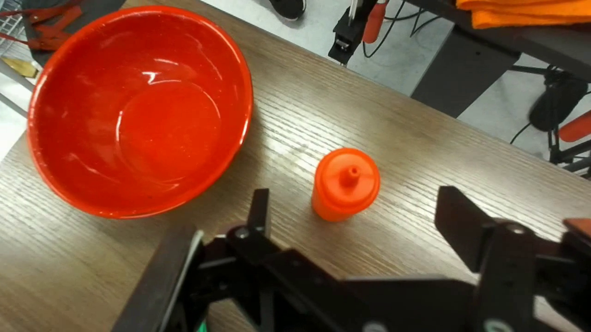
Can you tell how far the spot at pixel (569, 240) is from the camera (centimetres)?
11.7 centimeters
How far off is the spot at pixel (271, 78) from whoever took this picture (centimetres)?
30.9 centimeters
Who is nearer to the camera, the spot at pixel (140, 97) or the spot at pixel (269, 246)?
the spot at pixel (269, 246)
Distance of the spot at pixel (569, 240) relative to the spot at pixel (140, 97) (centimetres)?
30.4 centimeters
